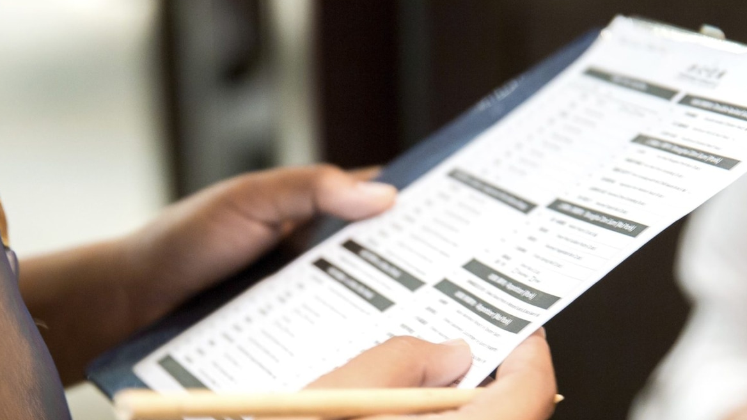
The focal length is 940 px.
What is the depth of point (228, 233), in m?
0.462
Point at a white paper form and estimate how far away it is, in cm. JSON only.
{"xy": [513, 217], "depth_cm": 38.3}
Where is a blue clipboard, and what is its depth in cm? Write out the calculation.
Position in the image: (215, 298)
Endpoints: (109, 396), (597, 31)
Size in the image = √((597 - 109)² + (396 - 31)²) = 609 px
Physical size ≈ 29.1 cm
Distance from the camera = focal length × physical size / size in the image = 940 × 29.1 / 609 = 44.9 cm
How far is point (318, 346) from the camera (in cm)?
37.3
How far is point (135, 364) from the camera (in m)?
0.415
